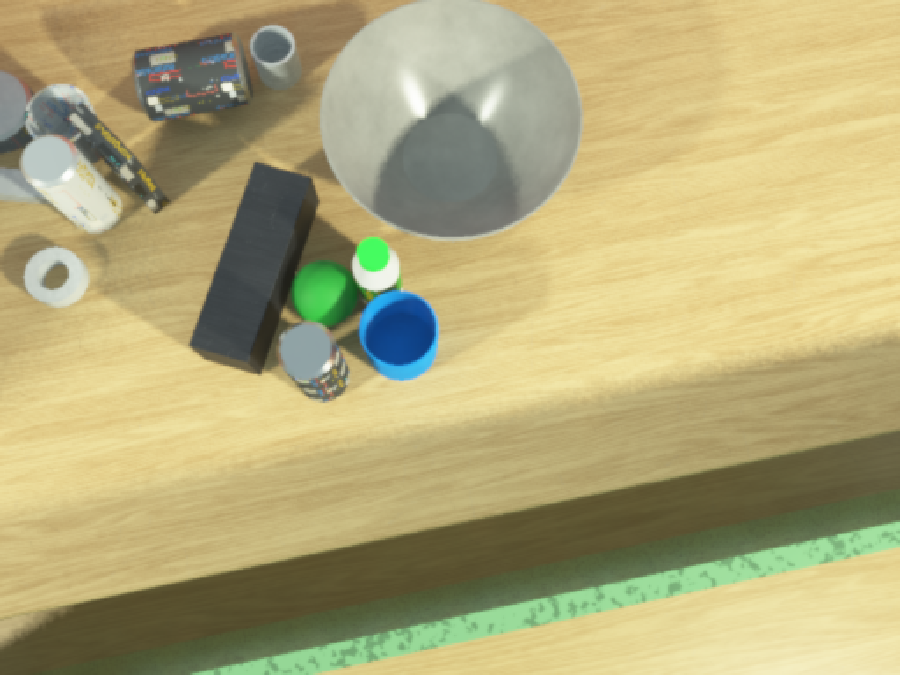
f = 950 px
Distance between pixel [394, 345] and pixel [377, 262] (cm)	12.9
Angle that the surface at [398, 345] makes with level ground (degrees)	0
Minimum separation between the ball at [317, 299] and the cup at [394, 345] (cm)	2.0
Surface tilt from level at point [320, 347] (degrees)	1
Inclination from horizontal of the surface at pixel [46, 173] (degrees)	3
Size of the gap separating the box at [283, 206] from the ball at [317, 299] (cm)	0.9
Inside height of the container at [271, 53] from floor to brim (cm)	5.0
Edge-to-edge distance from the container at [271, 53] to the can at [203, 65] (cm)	1.0
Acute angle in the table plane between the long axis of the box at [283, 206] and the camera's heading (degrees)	13
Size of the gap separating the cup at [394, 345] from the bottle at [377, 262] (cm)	0.5
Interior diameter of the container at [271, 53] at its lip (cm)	4.0
